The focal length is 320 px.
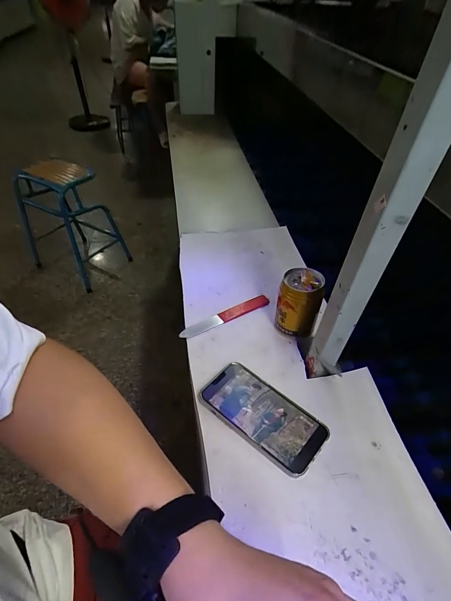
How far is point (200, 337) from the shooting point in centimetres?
49.3

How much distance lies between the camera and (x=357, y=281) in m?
0.334

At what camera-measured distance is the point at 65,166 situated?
147.1 centimetres

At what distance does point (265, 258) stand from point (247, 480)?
43.1 cm

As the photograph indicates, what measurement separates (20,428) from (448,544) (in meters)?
0.422

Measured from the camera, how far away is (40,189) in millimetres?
1453

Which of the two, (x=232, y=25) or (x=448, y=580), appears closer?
(x=448, y=580)

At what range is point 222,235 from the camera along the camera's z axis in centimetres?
72.0

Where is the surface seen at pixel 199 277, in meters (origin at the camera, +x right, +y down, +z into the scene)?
(-0.048, -0.036, 0.599)

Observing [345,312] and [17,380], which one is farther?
[345,312]

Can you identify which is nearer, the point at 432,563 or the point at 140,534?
the point at 140,534

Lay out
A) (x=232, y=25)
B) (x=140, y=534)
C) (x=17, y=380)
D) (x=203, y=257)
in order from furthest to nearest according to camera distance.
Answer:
(x=232, y=25)
(x=203, y=257)
(x=17, y=380)
(x=140, y=534)

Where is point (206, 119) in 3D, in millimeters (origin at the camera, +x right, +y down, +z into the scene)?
(-71, -661, 1309)

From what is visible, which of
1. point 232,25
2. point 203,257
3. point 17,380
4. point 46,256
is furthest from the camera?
point 46,256

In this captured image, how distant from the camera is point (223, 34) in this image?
3.811 ft

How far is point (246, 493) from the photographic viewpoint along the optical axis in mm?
327

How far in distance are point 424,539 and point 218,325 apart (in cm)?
36.6

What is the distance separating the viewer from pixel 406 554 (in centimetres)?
29.1

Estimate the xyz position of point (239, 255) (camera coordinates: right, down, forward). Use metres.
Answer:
(0.029, -0.085, 0.674)

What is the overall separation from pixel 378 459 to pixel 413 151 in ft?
1.061

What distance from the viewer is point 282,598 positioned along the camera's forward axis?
5.74 inches

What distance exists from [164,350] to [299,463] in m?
1.005

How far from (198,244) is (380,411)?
45.6cm
